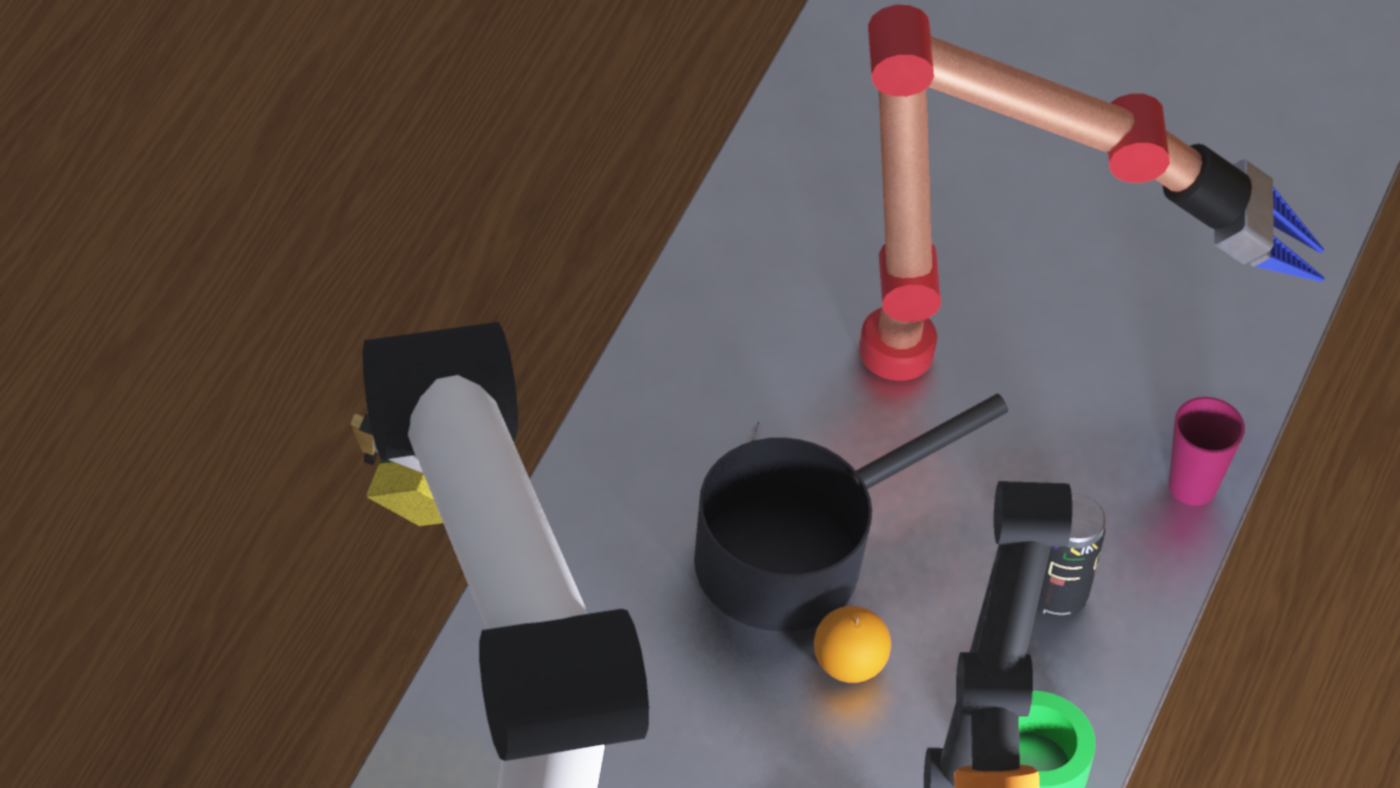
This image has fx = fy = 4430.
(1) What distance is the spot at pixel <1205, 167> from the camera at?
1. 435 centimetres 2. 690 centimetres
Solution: 1.
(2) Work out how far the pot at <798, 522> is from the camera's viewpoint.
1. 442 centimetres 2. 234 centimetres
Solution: 1.
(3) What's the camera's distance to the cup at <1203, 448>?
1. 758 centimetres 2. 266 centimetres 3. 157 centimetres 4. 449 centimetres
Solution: 4.
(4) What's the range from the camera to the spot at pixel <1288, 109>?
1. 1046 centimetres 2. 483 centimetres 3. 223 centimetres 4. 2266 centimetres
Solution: 2.
